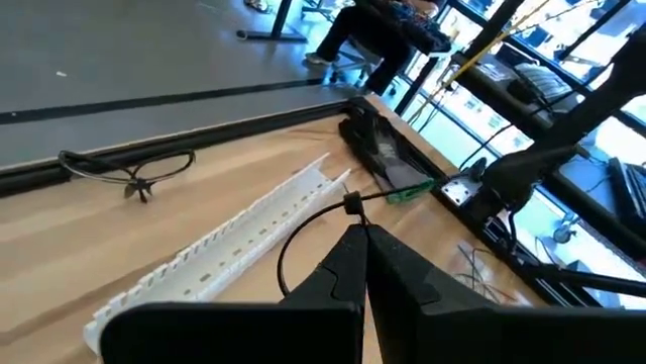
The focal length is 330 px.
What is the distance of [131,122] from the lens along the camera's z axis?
173.1 centimetres

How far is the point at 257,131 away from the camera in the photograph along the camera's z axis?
24.19 inches

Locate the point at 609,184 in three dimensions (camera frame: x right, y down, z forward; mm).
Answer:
(840, -1, 959)

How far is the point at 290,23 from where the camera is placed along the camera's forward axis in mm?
3366

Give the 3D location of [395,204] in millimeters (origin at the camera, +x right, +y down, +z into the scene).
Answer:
(134, 38, 632)

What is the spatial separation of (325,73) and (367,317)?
114.76 inches

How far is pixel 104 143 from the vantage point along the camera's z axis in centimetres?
157.1

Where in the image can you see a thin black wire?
[138, 183]

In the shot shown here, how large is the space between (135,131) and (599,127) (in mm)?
1867

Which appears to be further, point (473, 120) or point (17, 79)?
point (473, 120)

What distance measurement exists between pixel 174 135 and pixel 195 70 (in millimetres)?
2033

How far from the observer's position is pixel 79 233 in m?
0.368

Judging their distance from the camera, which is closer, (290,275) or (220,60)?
(290,275)

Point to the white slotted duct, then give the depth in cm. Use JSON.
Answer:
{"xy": [218, 248], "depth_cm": 41.5}

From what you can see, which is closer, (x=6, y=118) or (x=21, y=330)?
(x=21, y=330)

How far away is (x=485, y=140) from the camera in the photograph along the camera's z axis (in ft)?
9.729

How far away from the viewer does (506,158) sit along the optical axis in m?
0.594

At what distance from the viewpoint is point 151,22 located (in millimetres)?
2428

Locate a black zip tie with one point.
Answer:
(282,253)

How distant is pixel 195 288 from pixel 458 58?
1026 millimetres
